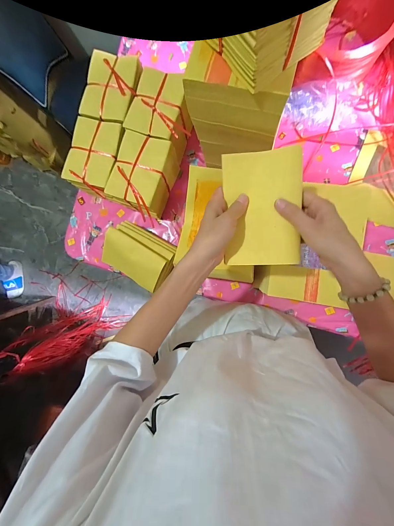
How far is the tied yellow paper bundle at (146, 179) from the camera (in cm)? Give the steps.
Edges: (158, 138), (133, 208)
Physical size ≈ 19.3 cm
Size in the image = √((158 - 133)² + (208 - 138)²) = 74 px
Focal length ≈ 220 px
Depth = focal length · physical size / size in the image = 220 · 19.3 / 74 = 57.4 cm
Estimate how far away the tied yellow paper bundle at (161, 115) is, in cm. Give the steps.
Edges: (144, 68), (179, 163)
Physical size ≈ 26.4 cm
Size in the image = √((179 - 144)² + (163 - 68)²) = 101 px
Depth = focal length · physical size / size in the image = 220 · 26.4 / 101 = 57.5 cm
